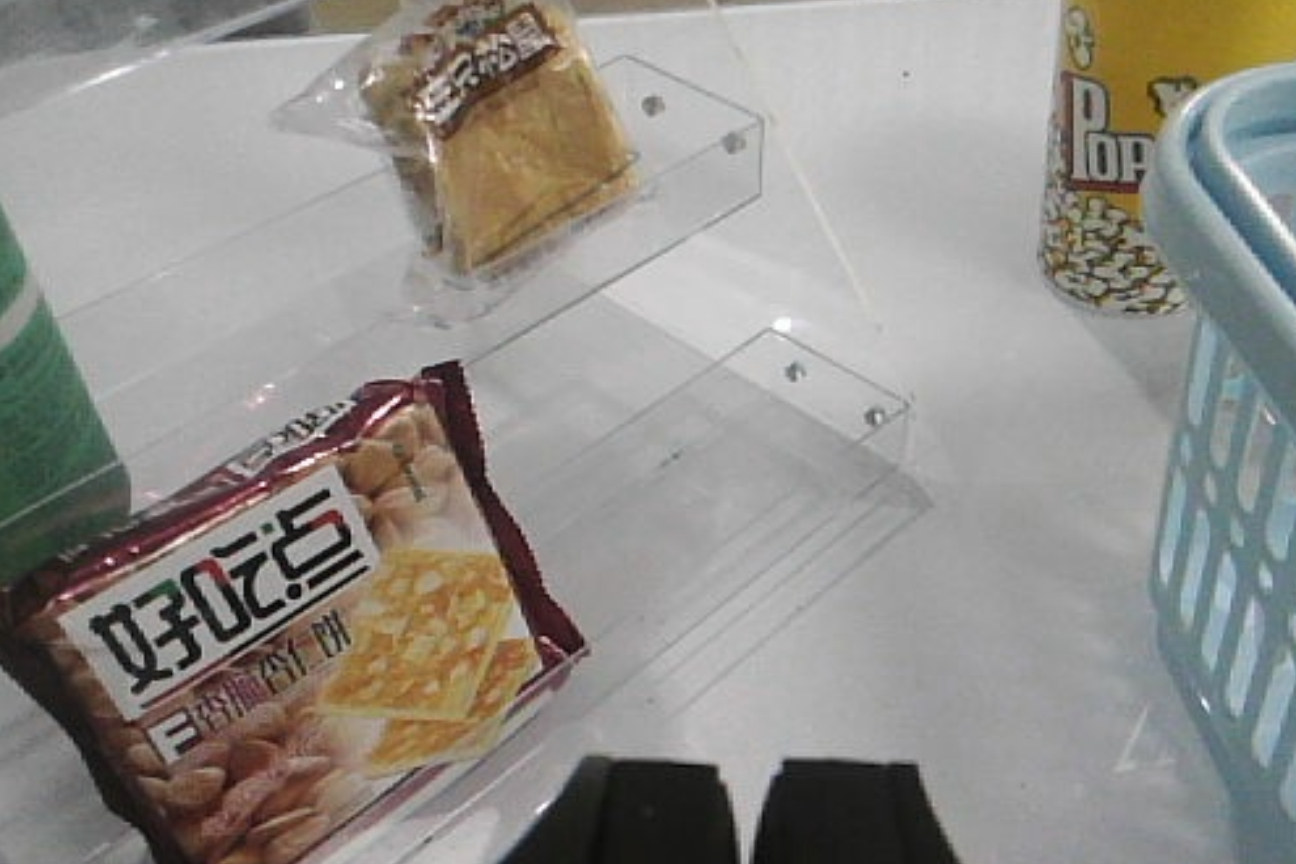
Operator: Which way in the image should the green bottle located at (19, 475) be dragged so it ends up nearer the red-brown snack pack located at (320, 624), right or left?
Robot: right
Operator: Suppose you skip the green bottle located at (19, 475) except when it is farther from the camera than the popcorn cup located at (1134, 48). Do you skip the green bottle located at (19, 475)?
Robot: yes
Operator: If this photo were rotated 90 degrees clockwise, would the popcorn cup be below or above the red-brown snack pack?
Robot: below
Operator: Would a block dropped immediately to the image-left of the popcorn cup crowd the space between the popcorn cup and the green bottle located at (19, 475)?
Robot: yes
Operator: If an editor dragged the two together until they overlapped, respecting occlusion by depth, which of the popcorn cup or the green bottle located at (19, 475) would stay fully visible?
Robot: the green bottle
